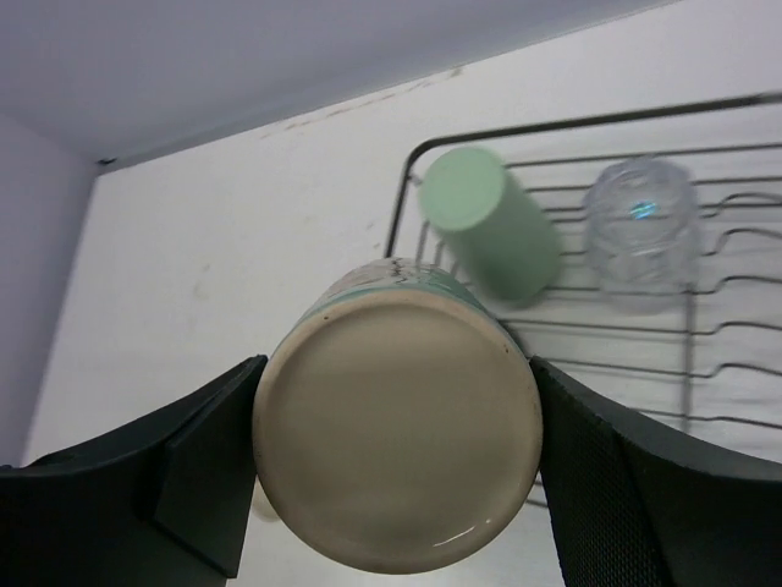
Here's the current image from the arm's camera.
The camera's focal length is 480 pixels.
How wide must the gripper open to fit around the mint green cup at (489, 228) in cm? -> Roughly 7 cm.
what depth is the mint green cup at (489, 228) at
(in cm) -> Around 31 cm.
